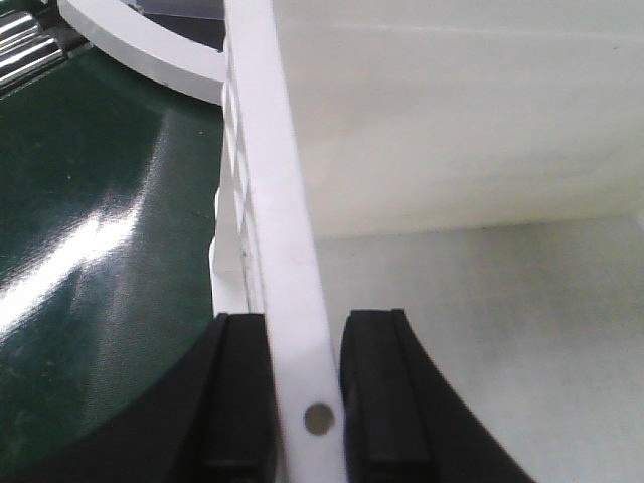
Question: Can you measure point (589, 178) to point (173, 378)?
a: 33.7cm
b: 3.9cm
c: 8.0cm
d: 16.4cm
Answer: a

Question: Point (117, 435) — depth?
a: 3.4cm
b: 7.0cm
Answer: b

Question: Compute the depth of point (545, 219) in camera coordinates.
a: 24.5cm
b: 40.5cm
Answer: b

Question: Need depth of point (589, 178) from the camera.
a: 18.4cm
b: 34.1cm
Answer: b

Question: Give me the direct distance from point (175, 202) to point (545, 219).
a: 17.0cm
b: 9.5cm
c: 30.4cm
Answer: c

